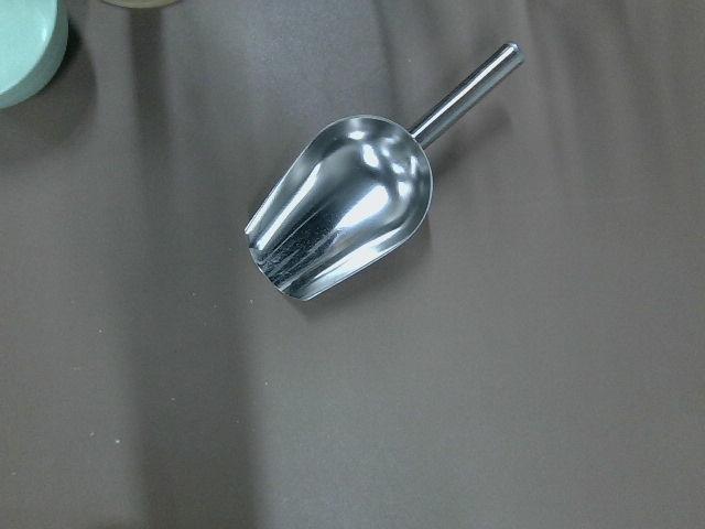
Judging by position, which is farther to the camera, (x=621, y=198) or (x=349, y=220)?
(x=621, y=198)

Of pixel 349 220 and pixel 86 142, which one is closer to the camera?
pixel 349 220

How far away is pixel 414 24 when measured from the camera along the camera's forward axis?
0.399 meters

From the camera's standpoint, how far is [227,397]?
1.246ft

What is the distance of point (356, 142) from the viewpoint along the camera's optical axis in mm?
361

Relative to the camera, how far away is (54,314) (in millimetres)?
379

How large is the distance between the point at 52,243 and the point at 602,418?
1.428 feet

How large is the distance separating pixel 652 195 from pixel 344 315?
258mm

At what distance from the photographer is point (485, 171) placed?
1.293 ft

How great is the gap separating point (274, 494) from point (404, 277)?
188mm

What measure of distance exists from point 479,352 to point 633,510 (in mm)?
166

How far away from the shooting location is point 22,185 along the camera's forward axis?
384mm

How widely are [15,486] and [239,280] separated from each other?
222 mm

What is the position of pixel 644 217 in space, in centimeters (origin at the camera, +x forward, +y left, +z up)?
(39.5, -22.6, 3.5)

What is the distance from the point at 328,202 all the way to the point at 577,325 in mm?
211

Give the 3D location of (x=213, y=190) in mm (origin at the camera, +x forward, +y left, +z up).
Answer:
(388, 107, 55)

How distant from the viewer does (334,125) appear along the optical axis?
13.92 inches

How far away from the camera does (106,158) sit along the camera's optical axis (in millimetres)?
387

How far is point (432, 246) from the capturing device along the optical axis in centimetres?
39.0

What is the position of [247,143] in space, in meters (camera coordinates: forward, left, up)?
(0.390, 0.082, 0.091)
